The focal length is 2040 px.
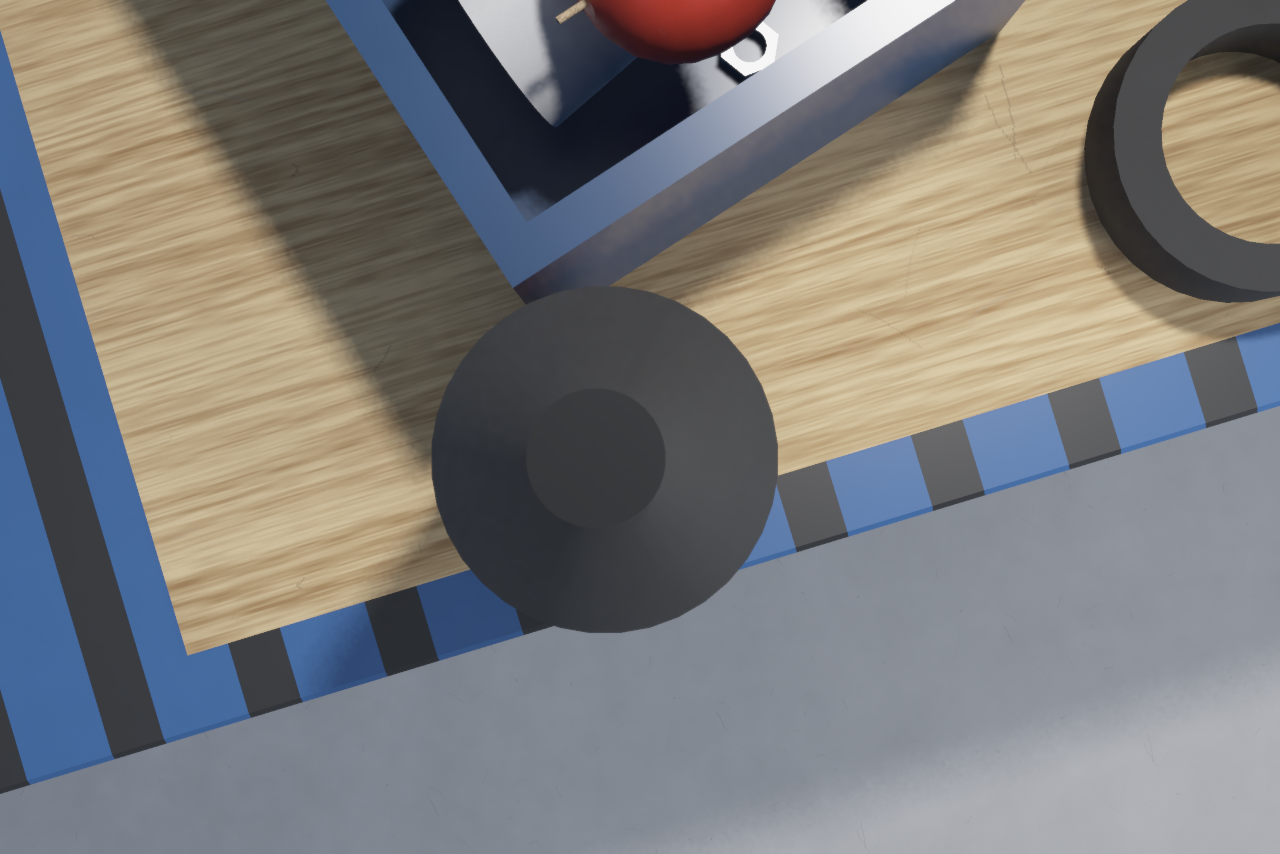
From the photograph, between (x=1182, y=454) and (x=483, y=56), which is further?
(x=1182, y=454)

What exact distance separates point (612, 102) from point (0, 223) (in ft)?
0.75

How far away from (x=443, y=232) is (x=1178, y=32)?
27.0 centimetres

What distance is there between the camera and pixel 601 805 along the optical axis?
1590mm

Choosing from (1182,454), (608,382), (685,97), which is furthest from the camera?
(1182,454)

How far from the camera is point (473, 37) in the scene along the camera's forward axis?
0.75 metres

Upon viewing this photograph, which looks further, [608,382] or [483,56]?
[483,56]

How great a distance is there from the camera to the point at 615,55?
672mm

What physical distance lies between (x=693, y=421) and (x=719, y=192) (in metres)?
0.22

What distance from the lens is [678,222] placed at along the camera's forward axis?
68.9cm

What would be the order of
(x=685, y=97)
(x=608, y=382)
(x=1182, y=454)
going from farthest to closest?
(x=1182, y=454) → (x=685, y=97) → (x=608, y=382)

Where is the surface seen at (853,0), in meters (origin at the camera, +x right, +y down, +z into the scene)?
(0.078, -0.156, 0.749)

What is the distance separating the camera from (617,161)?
0.75 meters

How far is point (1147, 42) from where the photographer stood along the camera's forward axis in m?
0.70

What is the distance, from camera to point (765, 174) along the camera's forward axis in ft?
2.35

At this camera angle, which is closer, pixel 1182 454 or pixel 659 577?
pixel 659 577

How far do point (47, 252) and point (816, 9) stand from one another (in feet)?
0.97

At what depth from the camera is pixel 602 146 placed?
2.456ft

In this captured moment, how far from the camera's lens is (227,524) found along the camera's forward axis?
750mm

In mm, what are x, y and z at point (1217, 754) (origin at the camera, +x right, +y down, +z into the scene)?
(448, 254, 1587)

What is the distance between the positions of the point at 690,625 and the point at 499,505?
1119mm

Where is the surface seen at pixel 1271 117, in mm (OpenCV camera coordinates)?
(232, -114, 750)

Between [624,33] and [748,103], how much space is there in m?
0.05
